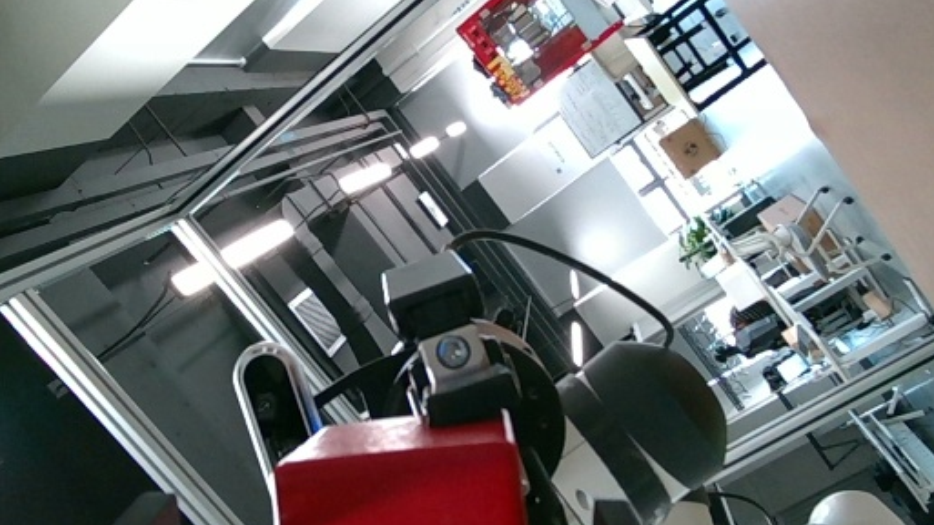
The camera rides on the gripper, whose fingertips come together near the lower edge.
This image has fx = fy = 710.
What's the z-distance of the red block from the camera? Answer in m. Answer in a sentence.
That's 0.168m.
